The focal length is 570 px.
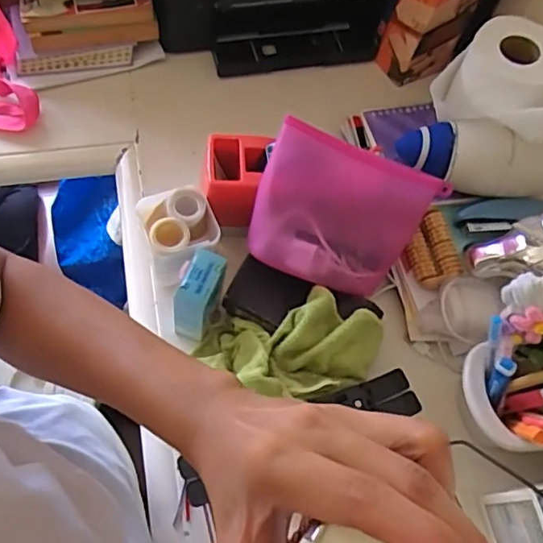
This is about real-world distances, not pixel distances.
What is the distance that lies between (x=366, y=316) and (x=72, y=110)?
48.4 cm

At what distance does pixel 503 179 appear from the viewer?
657 millimetres

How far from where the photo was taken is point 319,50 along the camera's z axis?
82.0 centimetres

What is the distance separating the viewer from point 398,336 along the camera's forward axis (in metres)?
0.661

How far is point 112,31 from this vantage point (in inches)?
28.32

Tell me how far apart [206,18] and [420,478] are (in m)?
0.690

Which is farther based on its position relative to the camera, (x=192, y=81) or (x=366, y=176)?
(x=192, y=81)

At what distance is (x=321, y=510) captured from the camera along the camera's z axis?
0.221 meters

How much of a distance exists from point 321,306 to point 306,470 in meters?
0.353

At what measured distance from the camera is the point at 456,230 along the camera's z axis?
2.236 feet

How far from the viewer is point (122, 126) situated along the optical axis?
73.9cm

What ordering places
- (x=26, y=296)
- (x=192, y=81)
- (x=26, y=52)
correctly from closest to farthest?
(x=26, y=296)
(x=26, y=52)
(x=192, y=81)

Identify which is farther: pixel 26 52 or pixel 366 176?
pixel 26 52

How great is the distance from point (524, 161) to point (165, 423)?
51.7 centimetres

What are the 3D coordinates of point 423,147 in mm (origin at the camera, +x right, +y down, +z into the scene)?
(172, -143, 658)

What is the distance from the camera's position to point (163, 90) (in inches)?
31.46

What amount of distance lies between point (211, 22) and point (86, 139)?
0.787 ft

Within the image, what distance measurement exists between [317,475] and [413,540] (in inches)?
1.52

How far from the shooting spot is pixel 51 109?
2.408ft

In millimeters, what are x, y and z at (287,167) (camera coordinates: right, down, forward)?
(15, -108, 579)

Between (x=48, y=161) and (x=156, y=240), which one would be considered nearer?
(x=156, y=240)

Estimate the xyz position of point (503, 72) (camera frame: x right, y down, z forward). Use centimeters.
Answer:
(25.7, -22.4, 64.4)

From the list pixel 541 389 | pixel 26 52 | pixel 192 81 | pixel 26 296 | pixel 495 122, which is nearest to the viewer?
pixel 26 296
